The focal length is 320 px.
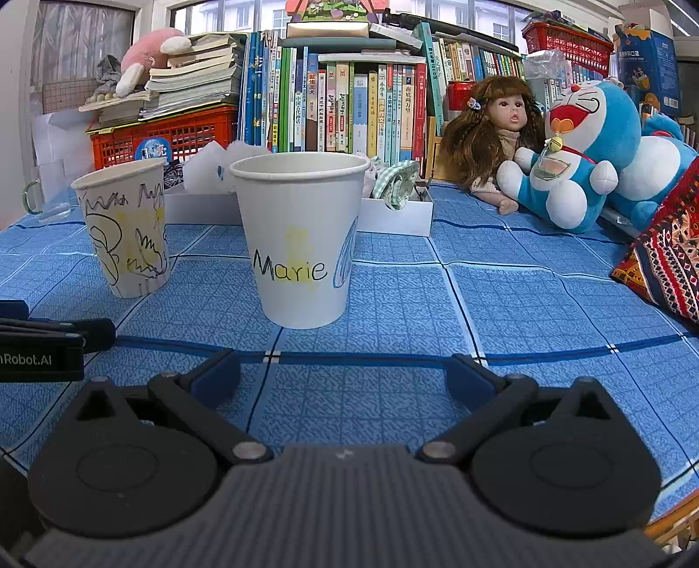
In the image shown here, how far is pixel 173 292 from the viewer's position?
209mm

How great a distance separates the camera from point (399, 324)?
187 millimetres

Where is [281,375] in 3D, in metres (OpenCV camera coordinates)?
(-0.031, 0.047, 0.149)

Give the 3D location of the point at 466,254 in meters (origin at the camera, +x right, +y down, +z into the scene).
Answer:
(0.109, -0.021, 0.278)

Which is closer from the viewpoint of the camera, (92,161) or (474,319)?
(474,319)

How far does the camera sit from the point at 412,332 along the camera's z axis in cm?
18.1

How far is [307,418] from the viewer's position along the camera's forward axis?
127 mm

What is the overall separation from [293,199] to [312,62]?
53.3cm

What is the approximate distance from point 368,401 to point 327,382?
0.022m

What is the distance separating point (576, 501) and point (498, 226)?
36.4cm

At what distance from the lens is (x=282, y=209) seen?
145 mm

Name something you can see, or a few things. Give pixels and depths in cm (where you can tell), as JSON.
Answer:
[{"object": "blue plush cat", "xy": [572, 162], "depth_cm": 32.4}, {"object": "green checked cloth", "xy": [395, 184], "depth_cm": 32.3}, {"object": "doll", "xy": [494, 130], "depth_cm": 45.5}, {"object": "patterned cushion", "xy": [664, 258]}]

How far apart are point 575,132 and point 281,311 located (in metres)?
0.417

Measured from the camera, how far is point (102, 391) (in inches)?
2.73

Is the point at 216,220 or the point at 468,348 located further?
the point at 216,220

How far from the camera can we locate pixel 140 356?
5.92 inches

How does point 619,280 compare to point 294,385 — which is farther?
point 619,280

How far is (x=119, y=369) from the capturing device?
14.0cm
